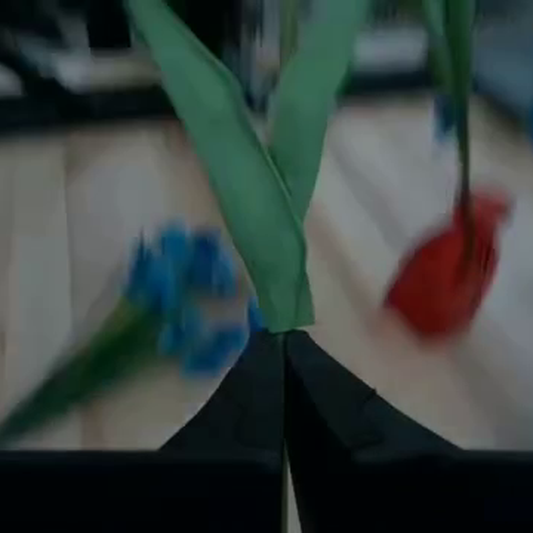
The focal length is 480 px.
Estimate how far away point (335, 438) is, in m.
0.06
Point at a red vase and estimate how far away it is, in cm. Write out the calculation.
Pixel: (444, 276)
Edge pixels: (416, 332), (491, 191)
Size in the image = sqrt((491 - 416)^2 + (332 - 191)^2) = 160 px
Actual size ≈ 10.8 cm
Distance from the camera = focal length * actual size / size in the image = 480 * 10.8 / 160 = 32.4 cm
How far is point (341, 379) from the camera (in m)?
0.08
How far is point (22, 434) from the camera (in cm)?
28.4
